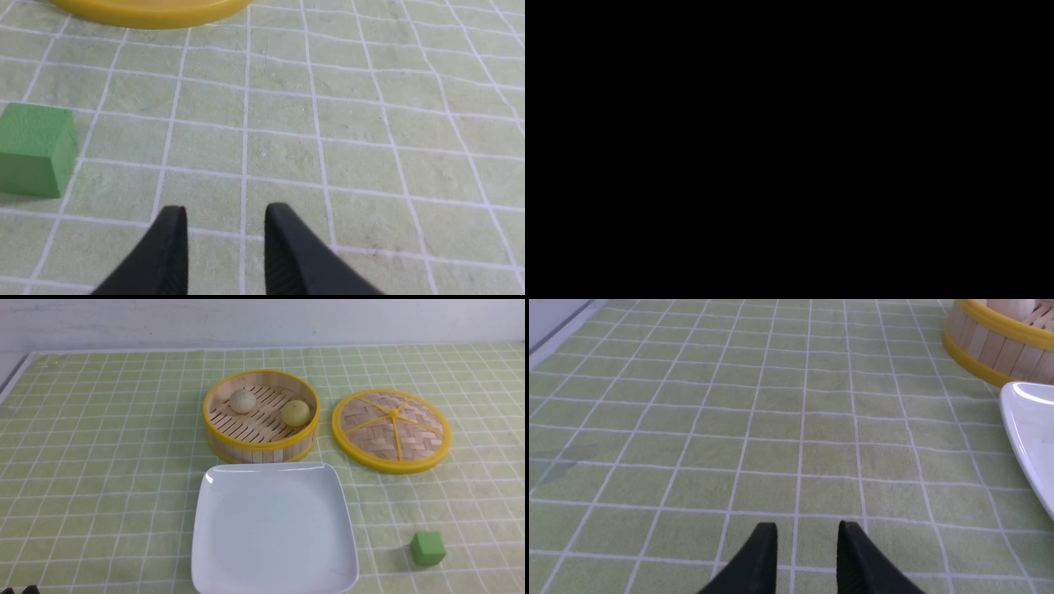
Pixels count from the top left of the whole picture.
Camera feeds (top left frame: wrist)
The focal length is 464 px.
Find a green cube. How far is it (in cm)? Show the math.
Position in the image: (32, 149)
Edge pixels: (25, 194), (36, 105)
Apparent size = √((36 - 25)² + (194 - 105)²) = 90 px
Actual size ≈ 4.8 cm
Distance from the camera = focal length · actual size / apparent size = 464 · 4.8 / 90 = 24.7 cm
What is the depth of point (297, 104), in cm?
32.1
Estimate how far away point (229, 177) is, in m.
0.27
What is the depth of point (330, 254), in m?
0.09
